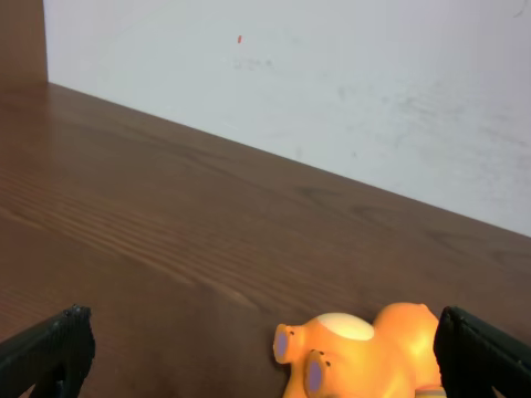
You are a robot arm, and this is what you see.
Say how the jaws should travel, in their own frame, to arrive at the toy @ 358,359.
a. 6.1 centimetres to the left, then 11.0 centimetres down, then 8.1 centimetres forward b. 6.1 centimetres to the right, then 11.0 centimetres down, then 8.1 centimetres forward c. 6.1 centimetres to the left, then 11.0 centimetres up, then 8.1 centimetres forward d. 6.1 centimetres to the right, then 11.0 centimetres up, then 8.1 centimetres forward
b
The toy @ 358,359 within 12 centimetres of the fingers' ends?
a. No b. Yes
a
